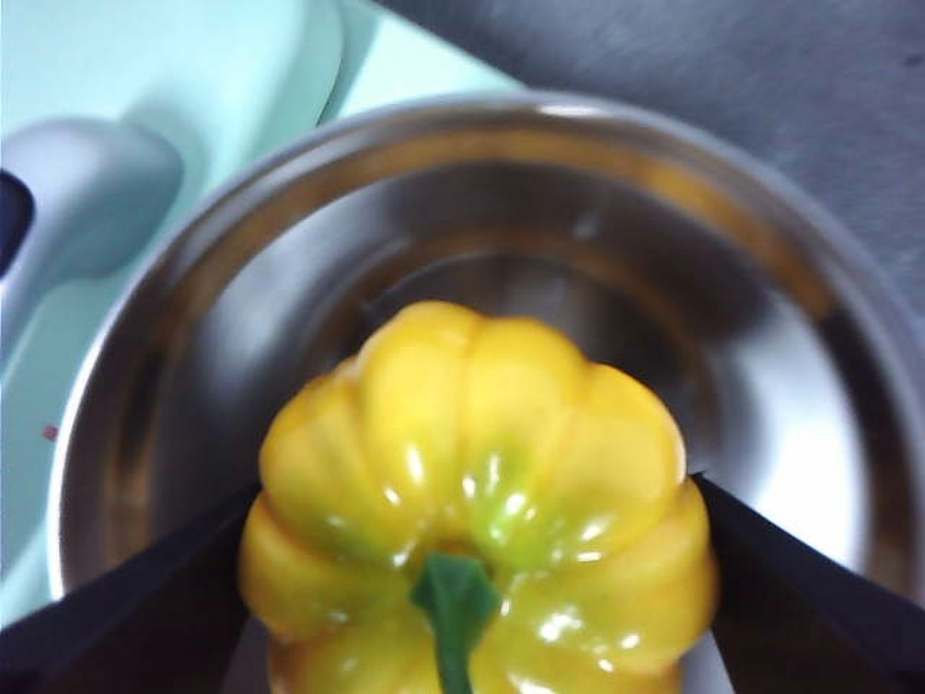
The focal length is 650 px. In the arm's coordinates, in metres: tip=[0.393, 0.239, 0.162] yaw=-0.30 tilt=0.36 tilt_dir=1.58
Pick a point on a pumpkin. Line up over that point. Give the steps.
Pumpkin: pixel (477, 537)
Going straight down, the gripper lands at: (479, 501)
Error right in the image ~ 0.003 m
Error up in the image ~ 0.003 m
Image right, in the arm's axes = (cos(yaw), sin(yaw)) = (cos(-0.30), sin(-0.30)) = (0.955, -0.296)
Image up, in the arm's axes = (-sin(yaw), cos(yaw)) = (0.296, 0.955)
Move = error right * image right + error up * image up = 0.003 * (0.955, -0.296) + 0.003 * (0.296, 0.955) = (0.004, 0.002) m
New position = tip + move = (0.393, 0.239) + (0.004, 0.002) = (0.397, 0.241) m
Length of the move = sqrt(0.004**2 + 0.002**2) = 0.004 m
Lined up to begin with (within 0.02 m)? 0.004 < 0.02, so yes
